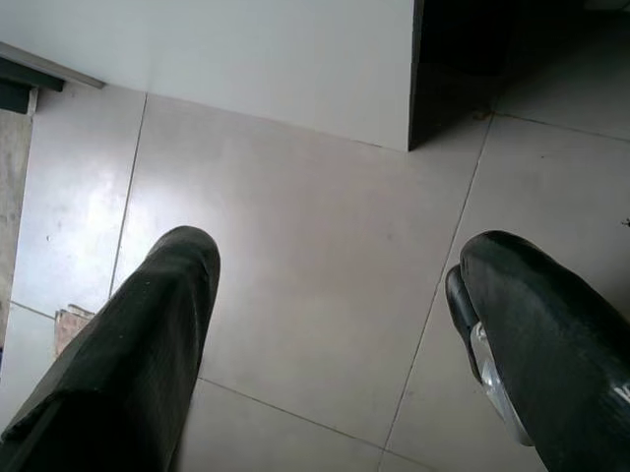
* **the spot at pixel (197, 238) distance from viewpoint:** 9 cm
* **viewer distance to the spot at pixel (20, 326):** 87 cm
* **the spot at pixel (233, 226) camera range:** 72 cm
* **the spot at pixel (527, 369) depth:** 8 cm
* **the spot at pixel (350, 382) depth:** 71 cm
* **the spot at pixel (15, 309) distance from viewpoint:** 87 cm
